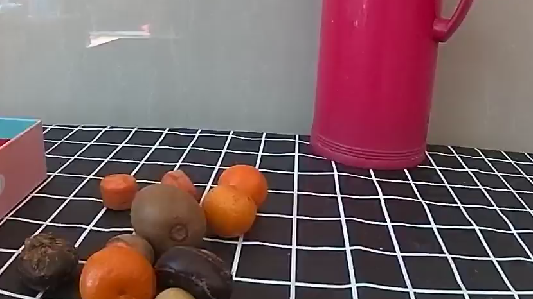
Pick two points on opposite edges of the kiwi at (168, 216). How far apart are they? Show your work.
Physical size ≈ 4.8 cm
Opposite edges: (132, 225), (202, 209)
Apparent size = √((202 - 132)² + (225 - 209)²) = 72 px
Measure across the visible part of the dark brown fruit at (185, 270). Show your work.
Physical size ≈ 4.4 cm
Opposite edges: (160, 256), (231, 296)
Apparent size = √((231 - 160)² + (296 - 256)²) = 81 px
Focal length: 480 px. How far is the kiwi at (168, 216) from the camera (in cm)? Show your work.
Depth = focal length × physical size / apparent size = 480 × 4.8 / 72 = 32.0 cm
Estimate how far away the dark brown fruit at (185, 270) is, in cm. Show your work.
Depth = focal length × physical size / apparent size = 480 × 4.4 / 81 = 26.1 cm
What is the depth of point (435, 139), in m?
0.591
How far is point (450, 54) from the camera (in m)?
0.546
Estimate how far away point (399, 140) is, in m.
0.478
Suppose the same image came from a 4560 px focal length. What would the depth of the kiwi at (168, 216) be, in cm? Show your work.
Depth = focal length × physical size / apparent size = 4560 × 4.8 / 72 = 304.0 cm
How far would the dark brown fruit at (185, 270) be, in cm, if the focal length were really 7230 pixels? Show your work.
Depth = focal length × physical size / apparent size = 7230 × 4.4 / 81 = 392.7 cm
